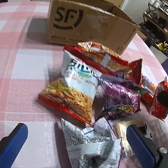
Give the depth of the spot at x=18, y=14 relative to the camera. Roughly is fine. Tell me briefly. The spot at x=18, y=14 sits about 363 mm away.
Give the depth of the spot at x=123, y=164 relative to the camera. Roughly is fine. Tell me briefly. The spot at x=123, y=164 sits about 176 mm away.
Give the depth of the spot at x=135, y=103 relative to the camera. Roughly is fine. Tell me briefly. The spot at x=135, y=103 sits about 208 mm away.
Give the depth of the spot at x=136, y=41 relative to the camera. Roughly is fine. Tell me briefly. The spot at x=136, y=41 sits about 519 mm away.
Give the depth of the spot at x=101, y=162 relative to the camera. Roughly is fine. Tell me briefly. The spot at x=101, y=162 sits about 139 mm away.
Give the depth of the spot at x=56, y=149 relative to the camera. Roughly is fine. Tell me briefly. The spot at x=56, y=149 sits about 161 mm away.
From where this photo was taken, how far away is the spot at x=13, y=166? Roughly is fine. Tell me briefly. About 120 mm from the camera.
